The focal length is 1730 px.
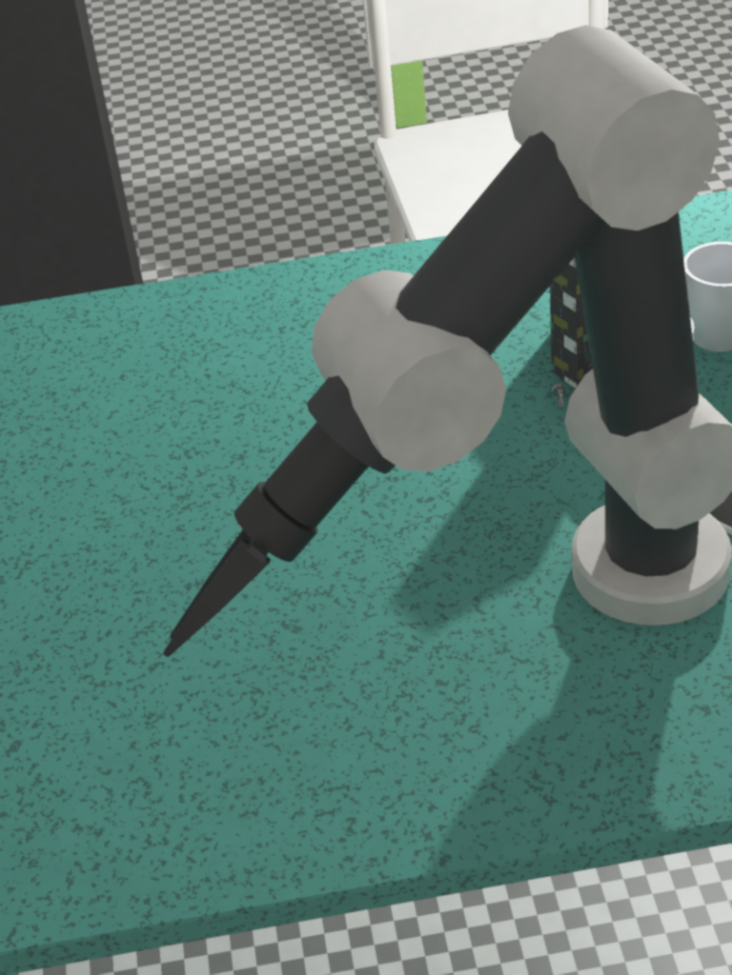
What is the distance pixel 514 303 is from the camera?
1.271m

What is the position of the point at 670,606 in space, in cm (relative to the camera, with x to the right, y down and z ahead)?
(26.8, 10.5, 151.9)

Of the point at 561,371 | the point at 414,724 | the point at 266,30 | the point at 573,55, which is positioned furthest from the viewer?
the point at 266,30

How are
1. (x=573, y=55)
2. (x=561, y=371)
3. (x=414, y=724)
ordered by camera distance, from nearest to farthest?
(x=573, y=55) < (x=414, y=724) < (x=561, y=371)

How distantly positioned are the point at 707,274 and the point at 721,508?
1.050ft

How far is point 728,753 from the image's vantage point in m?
1.422

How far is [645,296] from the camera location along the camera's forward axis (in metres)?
1.326

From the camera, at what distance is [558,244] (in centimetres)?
125.6

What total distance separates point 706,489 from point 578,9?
1717 millimetres

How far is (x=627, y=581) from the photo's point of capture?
5.033ft

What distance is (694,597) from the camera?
4.985 ft

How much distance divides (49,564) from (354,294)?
51.3 centimetres

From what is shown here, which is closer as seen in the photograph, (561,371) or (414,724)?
(414,724)

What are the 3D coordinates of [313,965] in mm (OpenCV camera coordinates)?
(-71, 641, 2319)

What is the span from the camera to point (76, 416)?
6.046ft

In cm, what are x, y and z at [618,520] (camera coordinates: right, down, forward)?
(22.1, 2.9, 151.4)

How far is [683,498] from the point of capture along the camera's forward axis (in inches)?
57.27

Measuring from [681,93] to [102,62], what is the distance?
3390 mm

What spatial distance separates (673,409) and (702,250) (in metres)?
0.459

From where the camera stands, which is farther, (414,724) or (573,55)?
(414,724)

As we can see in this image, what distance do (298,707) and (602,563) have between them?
303 millimetres

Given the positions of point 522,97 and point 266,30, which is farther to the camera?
point 266,30

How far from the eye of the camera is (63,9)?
98.12 inches
